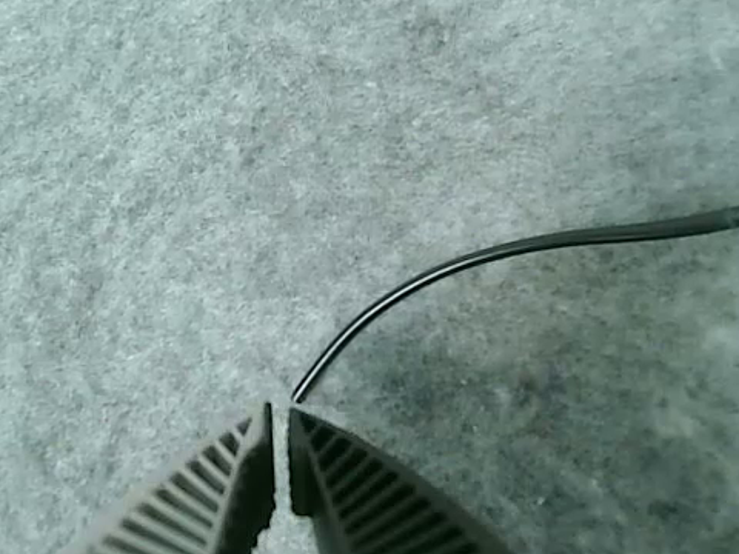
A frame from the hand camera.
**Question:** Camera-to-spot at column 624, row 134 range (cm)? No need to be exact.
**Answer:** about 16 centimetres

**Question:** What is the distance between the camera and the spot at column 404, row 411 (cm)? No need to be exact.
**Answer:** about 16 centimetres

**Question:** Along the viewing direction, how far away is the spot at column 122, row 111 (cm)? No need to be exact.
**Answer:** about 22 centimetres

